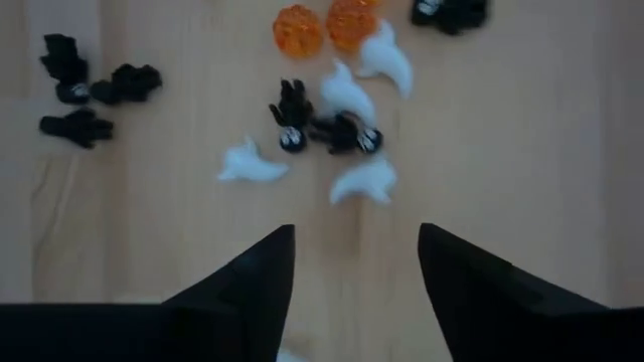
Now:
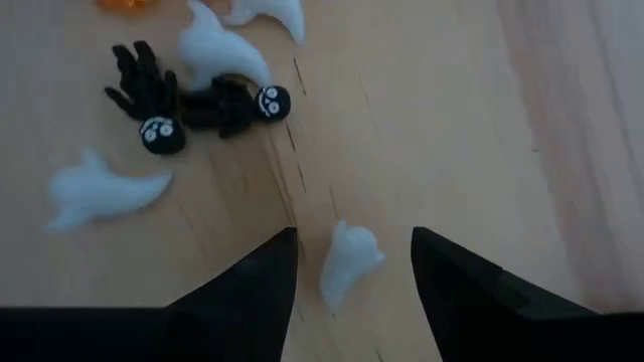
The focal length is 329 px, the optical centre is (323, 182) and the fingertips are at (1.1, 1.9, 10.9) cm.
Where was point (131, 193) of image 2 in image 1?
[265, 170]
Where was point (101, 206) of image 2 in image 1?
[247, 173]
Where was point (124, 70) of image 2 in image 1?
[283, 96]
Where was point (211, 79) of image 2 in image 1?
[335, 112]
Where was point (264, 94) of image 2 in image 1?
[365, 133]
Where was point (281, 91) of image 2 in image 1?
[378, 133]
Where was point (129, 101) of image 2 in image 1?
[280, 115]
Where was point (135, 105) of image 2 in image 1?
[282, 118]
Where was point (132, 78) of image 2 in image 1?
[285, 102]
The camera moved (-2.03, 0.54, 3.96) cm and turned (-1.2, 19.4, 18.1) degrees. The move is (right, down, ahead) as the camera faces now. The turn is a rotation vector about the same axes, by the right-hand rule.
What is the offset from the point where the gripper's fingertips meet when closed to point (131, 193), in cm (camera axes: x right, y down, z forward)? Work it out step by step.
Match in image 1: (265, 170)
Lens distortion: small
Without the rotation = (265, 170) rotated by (1.2, -19.4, -18.1) degrees = (137, 201)
Disparity in y = 201 - 193 = 8 px, too small to triangulate
Depth by eye ≈ 9.8 cm
Right of the camera = (x - centre x) · depth / focal length = (131 - 323) · 9.8 / 329 = -5.7 cm
Down from the camera = (y - centre y) · depth / focal length = (193 - 182) · 9.8 / 329 = 0.3 cm
From the fingertips = (right, down, depth) - fingertips = (-5.7, 0.3, 9.8) - (1.1, 1.9, 10.9) = (-6.8, -1.6, -1.1) cm
Between the fingers? no
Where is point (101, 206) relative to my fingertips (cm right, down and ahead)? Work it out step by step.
Match in image 1: (247, 173)
Lens distortion: small, but the parallax is too slight for a reliable depth
Depth by eye ≈ 9.5 cm
Right of the camera = (x - centre x) · depth / focal length = (101 - 323) · 9.5 / 329 = -6.4 cm
Down from the camera = (y - centre y) · depth / focal length = (206 - 182) · 9.5 / 329 = 0.7 cm
From the fingertips = (right, down, depth) - fingertips = (-6.4, 0.7, 9.5) - (1.1, 1.9, 10.9) = (-7.5, -1.2, -1.4) cm
Between the fingers? no
